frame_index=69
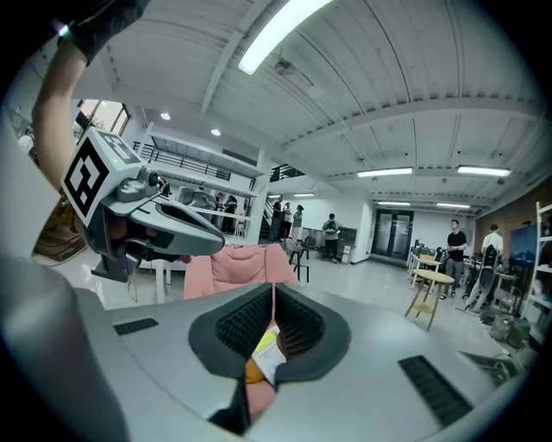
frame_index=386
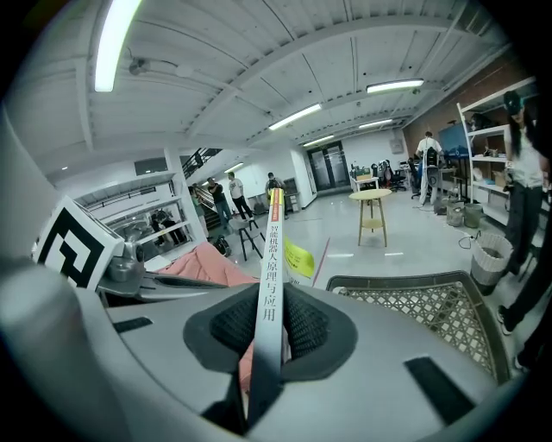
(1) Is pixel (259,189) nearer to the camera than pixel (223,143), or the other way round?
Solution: Pixel (223,143).
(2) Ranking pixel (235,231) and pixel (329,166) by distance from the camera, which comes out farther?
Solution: Pixel (329,166).
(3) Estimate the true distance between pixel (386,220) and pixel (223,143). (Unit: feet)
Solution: ~14.5 feet.
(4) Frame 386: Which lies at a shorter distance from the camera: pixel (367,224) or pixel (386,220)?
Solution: Pixel (367,224).
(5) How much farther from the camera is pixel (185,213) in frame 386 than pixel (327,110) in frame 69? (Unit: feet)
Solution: 1.9 feet.
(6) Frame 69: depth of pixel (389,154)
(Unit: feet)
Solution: ~7.0 feet.
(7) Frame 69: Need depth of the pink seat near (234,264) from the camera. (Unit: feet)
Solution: ~2.3 feet.
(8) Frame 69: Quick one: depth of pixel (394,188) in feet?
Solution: ~11.7 feet.
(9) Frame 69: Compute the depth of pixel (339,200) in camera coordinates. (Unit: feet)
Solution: ~16.3 feet.
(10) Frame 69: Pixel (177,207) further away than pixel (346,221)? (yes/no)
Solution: No.
